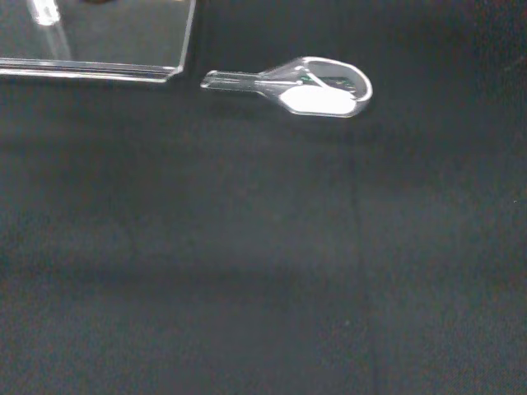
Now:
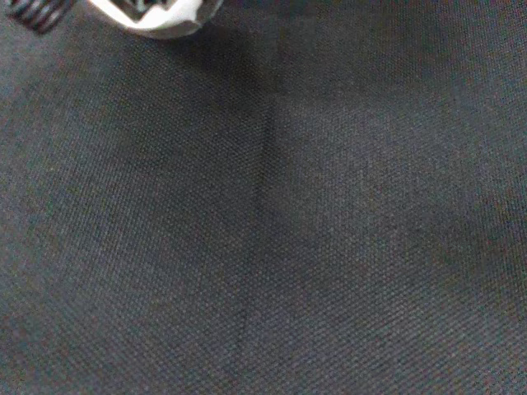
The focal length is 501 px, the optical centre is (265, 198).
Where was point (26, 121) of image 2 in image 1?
[265, 196]
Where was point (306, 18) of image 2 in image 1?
[360, 142]
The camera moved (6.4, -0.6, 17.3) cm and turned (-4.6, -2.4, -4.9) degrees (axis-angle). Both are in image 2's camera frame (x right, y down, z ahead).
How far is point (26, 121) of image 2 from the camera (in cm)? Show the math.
Match in image 1: (265, 196)
Lens distortion: small
With the camera's turn undone = (265, 196) rotated by (4.6, 2.4, 4.9) degrees = (288, 157)
Shift in x = 288 - 26 = 262 px
Pixels from centre = 288 - 265 = 23 px
Depth = (focal length × move right - pixels from centre × move ahead) / shift = (501 × 6.4 - 23 × 17.3) / 262 = (3206.4 - 397.9) / 262 = 2808.5 / 262 = 10.7 cm
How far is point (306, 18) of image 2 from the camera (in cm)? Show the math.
Match in image 1: (360, 142)
Lens distortion: small
With the camera's turn undone = (360, 142) rotated by (4.6, 2.4, 4.9) degrees = (389, 110)
Shift in y = 110 - 18 = 92 px
Pixels from centre = 110 - 198 = -88 px
Depth = (focal length × move down - pixels from centre × move ahead) / shift = (501 × (-0.6) - (-88) × 17.3) / 92 = (-300.6 - (-1522.4)) / 92 = 1221.8 / 92 = 13.3 cm
